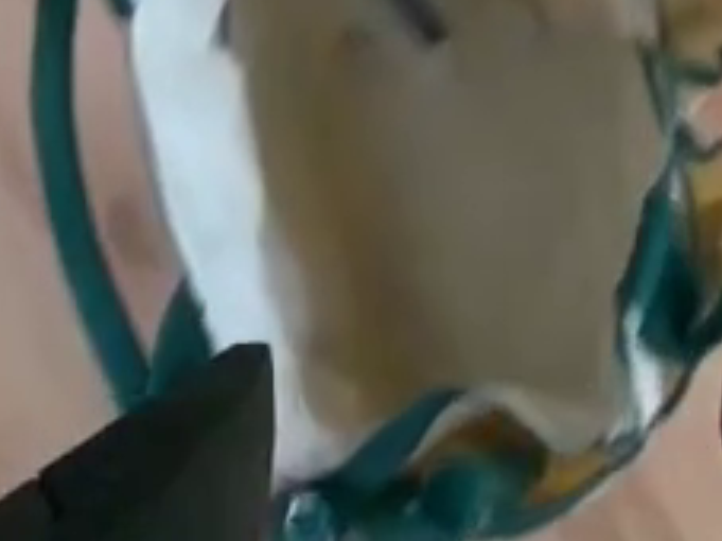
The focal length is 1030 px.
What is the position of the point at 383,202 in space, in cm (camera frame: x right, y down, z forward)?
(0.9, -2.6, 38.3)

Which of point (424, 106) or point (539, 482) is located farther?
point (424, 106)

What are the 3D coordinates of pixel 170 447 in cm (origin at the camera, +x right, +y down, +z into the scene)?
(-1.4, 1.3, 8.1)

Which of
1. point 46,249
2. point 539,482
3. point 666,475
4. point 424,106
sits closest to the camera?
point 539,482

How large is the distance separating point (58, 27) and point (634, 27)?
6.17 inches

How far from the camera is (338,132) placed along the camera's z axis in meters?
0.389

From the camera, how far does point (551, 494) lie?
23.7cm

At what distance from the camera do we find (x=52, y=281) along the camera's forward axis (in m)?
0.416

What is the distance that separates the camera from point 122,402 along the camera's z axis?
26.6cm

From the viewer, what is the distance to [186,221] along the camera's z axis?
25.8 cm

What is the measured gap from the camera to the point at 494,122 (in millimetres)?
376

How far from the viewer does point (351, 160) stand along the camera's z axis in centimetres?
38.8

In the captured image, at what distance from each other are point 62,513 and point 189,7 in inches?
8.64

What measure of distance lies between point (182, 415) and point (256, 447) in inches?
0.45

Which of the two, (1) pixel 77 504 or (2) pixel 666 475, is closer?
(1) pixel 77 504

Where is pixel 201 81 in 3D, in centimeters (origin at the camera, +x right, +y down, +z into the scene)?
(-4.1, -4.9, 26.8)

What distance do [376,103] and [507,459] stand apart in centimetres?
18.2

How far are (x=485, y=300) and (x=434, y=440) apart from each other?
0.114m

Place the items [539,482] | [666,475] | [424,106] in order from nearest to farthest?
[539,482]
[666,475]
[424,106]

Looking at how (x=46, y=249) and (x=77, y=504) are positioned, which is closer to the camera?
(x=77, y=504)

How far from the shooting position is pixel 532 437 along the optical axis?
0.239 m

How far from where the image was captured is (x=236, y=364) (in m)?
0.101

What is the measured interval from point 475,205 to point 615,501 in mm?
114
